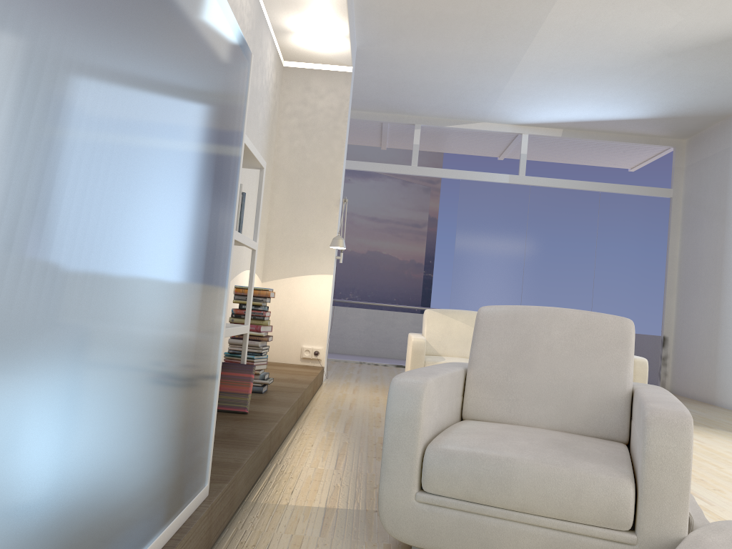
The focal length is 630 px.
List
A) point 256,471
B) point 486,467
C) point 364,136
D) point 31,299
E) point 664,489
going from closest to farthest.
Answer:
1. point 31,299
2. point 664,489
3. point 486,467
4. point 256,471
5. point 364,136

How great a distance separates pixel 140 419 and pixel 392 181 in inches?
564

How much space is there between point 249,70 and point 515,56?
17.6 feet

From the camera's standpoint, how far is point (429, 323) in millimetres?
6410

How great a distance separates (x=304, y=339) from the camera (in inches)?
250

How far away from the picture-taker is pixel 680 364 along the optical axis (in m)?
8.60

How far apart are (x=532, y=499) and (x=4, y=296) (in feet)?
5.24

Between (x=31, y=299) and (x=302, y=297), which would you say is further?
(x=302, y=297)

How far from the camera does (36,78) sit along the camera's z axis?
811mm

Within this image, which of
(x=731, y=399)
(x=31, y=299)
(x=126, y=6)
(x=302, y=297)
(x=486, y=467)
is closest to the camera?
(x=31, y=299)

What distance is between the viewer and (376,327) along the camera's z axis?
1005 centimetres

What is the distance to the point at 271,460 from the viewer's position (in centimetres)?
310

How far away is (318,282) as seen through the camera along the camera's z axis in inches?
251

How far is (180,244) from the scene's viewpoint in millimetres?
1463

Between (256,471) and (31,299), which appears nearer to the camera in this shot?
(31,299)

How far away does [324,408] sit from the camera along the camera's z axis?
4.81m

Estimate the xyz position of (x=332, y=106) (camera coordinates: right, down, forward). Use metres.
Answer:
(-0.35, -1.72, 6.49)

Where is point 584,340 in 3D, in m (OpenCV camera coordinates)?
(0.86, 0.26, 2.49)

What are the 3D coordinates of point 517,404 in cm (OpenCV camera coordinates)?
(59, 51, 247)

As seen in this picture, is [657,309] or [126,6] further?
[657,309]

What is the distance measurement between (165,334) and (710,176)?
8.55 m

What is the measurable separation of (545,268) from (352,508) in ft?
23.2

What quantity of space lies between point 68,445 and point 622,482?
1.51m
